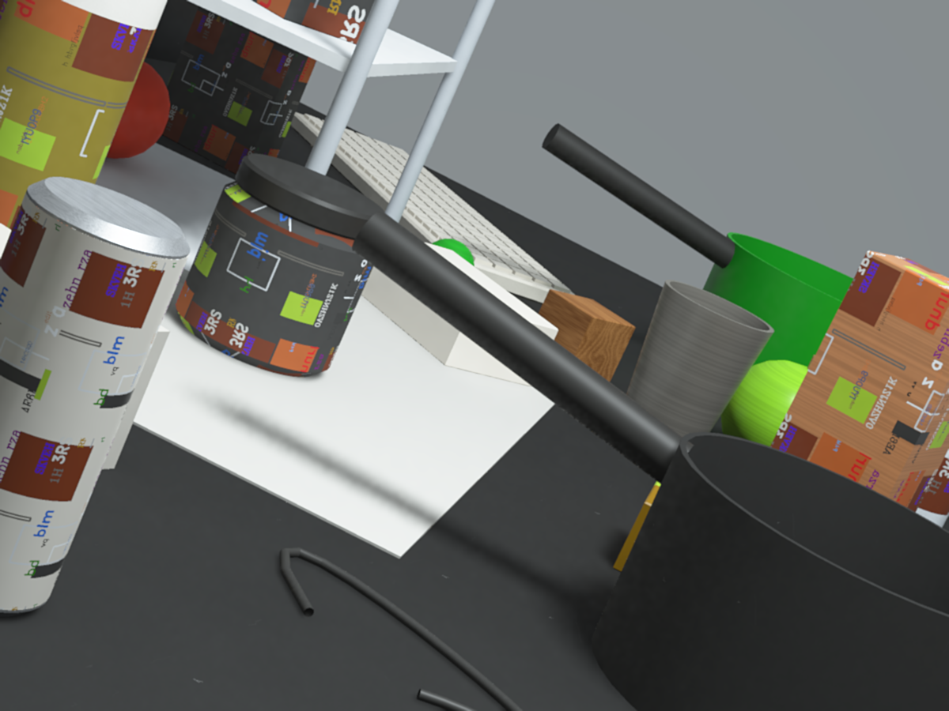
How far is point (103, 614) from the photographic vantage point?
2.023 ft

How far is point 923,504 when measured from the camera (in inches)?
49.62

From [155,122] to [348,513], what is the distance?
50.1 centimetres

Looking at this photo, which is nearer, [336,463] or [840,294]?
[336,463]

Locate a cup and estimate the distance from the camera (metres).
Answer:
(695,357), 1.124 metres

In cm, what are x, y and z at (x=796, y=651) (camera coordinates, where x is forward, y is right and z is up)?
(70.1, 12.3, -11.3)

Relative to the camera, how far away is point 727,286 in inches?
54.52

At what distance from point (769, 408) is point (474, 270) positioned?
0.218 m

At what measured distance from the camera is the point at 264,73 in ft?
4.675

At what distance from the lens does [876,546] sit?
852mm

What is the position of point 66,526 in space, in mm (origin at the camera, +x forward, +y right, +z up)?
(581, -129, -54)

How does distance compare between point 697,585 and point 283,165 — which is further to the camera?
point 283,165

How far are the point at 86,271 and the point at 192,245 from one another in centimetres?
57.7

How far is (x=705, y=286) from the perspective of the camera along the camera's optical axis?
142.7 cm

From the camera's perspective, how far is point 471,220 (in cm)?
160.7

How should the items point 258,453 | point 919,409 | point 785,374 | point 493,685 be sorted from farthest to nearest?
point 785,374 → point 919,409 → point 258,453 → point 493,685

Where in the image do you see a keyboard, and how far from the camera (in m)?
[433, 210], 1.575 m

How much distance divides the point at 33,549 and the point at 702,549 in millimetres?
274

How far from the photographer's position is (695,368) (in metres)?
1.126
